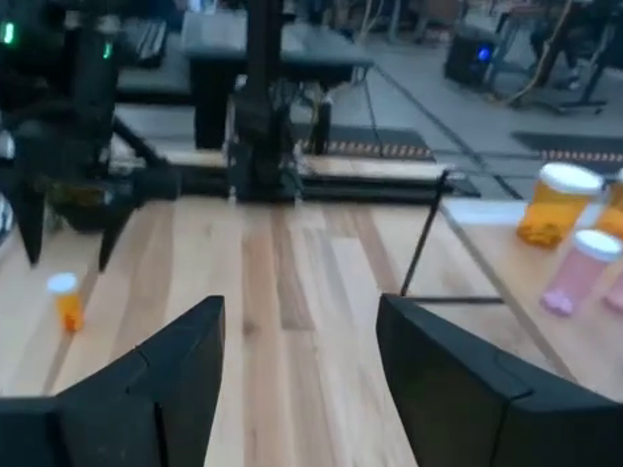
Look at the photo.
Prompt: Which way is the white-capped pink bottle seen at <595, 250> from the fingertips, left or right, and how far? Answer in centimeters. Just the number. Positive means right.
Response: 21.0

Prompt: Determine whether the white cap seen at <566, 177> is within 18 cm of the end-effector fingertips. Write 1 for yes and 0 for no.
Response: 0

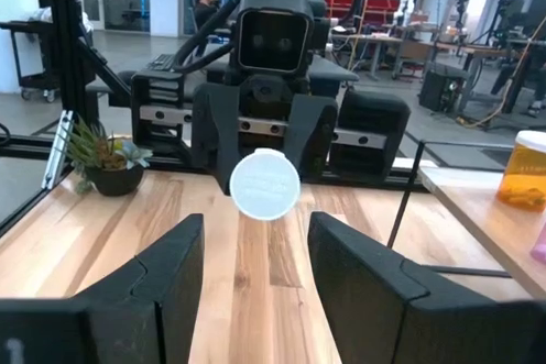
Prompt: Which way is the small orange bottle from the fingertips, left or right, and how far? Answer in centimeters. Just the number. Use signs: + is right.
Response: 26.9

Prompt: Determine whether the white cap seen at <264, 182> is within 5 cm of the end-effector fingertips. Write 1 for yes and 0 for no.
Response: 1

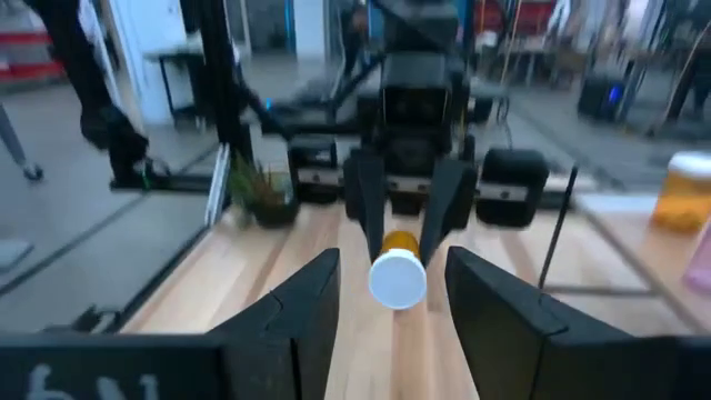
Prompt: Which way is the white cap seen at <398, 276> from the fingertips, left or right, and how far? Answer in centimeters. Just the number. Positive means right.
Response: 0.6

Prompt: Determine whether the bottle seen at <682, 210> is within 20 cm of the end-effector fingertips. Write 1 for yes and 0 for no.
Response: 0

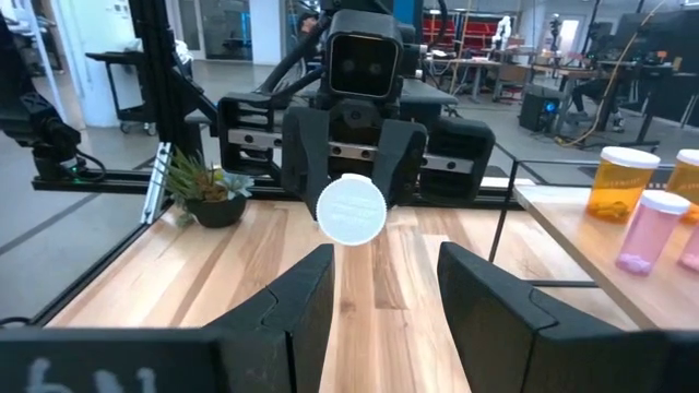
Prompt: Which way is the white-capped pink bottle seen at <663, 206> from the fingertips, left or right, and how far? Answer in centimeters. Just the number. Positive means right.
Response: 20.4

